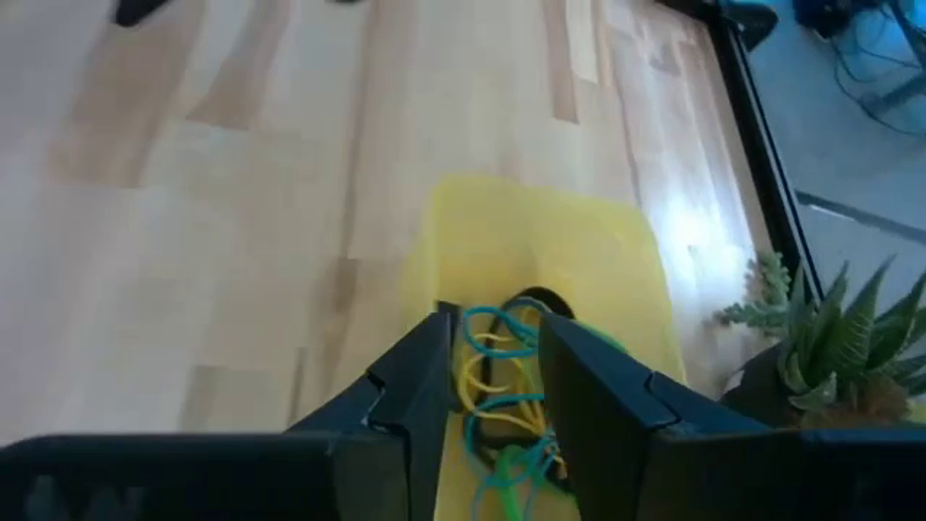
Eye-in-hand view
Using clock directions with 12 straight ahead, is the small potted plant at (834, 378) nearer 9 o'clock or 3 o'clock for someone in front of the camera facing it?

9 o'clock.

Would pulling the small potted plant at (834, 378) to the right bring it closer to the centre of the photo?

No.

